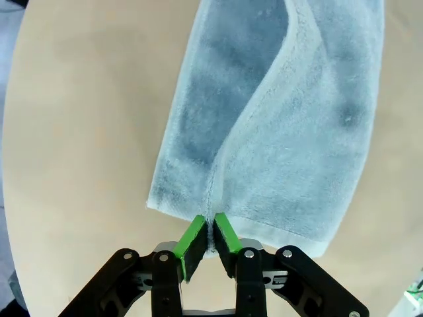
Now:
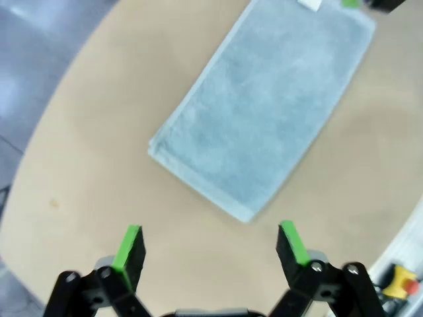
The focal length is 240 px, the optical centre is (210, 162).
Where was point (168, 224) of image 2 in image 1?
[216, 286]
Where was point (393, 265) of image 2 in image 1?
out of view
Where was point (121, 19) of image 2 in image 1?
[29, 46]
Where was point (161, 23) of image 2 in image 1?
[84, 23]
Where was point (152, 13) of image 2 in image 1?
[66, 16]
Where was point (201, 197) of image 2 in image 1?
hidden
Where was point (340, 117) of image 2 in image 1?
[389, 66]
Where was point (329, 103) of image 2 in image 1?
[372, 51]
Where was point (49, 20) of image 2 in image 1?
out of view
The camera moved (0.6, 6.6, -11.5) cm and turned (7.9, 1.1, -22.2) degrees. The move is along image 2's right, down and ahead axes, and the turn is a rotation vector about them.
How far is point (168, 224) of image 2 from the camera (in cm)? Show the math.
In image 1: (216, 286)
Lens distortion: too large to triangulate
Depth ≈ 32.5 cm
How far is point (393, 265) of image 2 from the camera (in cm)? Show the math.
In image 1: out of view, so can't triangulate
Depth ≈ 46.0 cm
